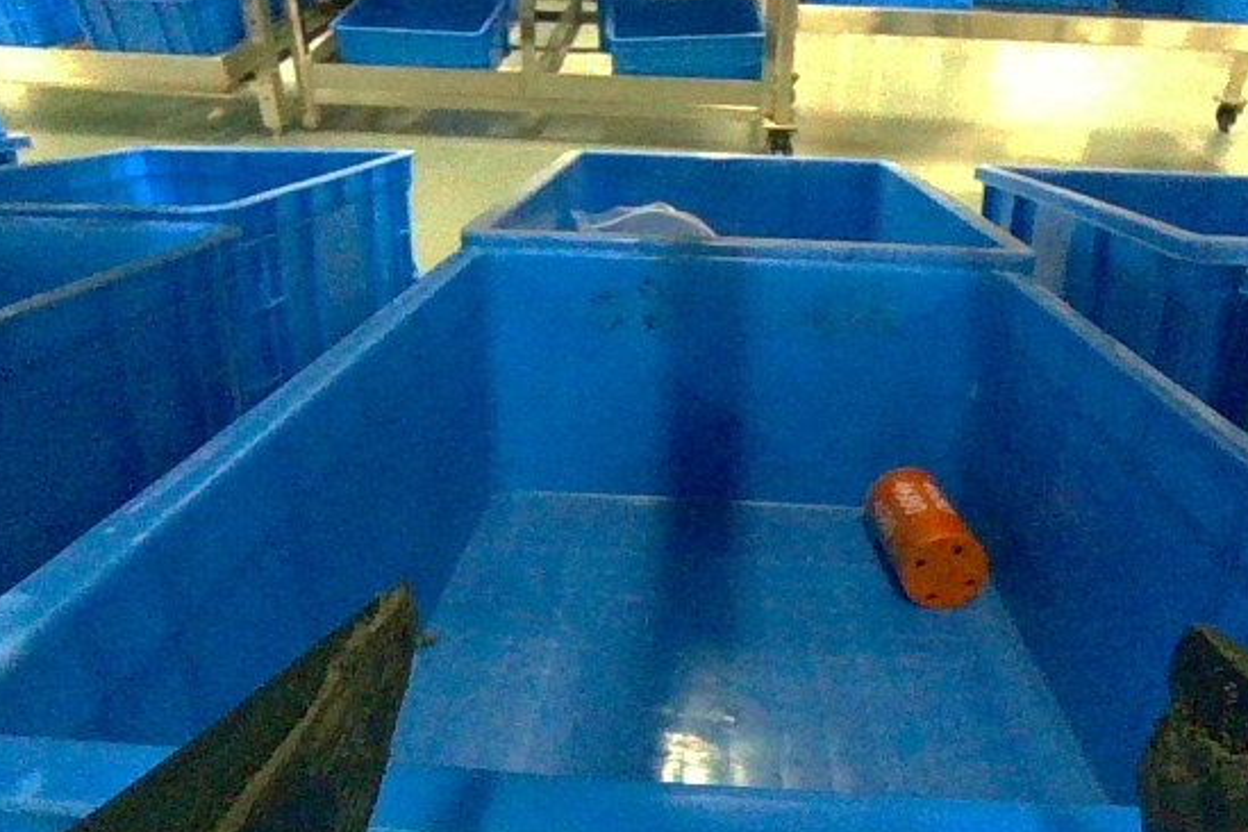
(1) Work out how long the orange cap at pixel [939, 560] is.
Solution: The true length of the orange cap at pixel [939, 560], not its pixel size, is 8.1 cm.
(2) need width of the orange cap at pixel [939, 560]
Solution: The width of the orange cap at pixel [939, 560] is 4.3 cm.
